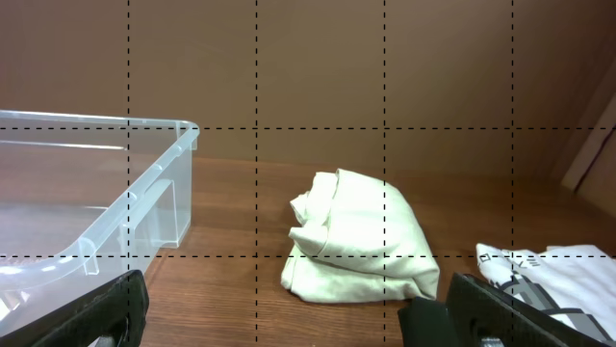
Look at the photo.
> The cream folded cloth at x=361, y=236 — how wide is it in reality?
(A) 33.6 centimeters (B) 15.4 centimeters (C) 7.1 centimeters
B
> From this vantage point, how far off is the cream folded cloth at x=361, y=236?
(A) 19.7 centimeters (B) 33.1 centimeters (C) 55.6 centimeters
B
